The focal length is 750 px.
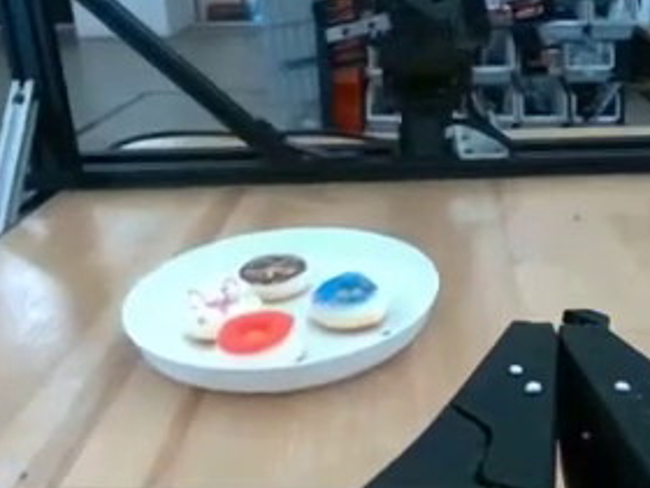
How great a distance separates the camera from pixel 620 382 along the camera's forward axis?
77 millimetres

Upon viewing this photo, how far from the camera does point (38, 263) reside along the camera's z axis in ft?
2.066

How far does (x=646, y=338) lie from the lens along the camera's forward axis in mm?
426

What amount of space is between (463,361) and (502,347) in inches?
13.60

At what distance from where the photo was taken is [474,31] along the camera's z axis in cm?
55.2

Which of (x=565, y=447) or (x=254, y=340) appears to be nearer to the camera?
(x=565, y=447)

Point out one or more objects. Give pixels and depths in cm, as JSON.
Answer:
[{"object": "white plate", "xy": [175, 328], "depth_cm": 48.8}]

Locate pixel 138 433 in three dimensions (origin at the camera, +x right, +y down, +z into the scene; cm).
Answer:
(-9.0, 9.4, 40.5)

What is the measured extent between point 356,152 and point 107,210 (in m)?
0.237

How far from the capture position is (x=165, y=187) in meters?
0.782

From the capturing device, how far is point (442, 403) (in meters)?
0.395

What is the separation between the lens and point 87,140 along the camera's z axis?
867 mm

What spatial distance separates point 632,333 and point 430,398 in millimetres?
137

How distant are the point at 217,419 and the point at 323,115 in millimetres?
2402

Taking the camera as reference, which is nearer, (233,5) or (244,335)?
(244,335)

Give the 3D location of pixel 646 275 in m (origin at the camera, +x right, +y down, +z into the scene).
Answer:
(0.226, 0.023, 0.499)

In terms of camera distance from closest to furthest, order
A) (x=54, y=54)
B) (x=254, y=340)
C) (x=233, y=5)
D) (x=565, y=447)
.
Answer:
(x=565, y=447)
(x=254, y=340)
(x=54, y=54)
(x=233, y=5)

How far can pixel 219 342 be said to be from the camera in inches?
17.34
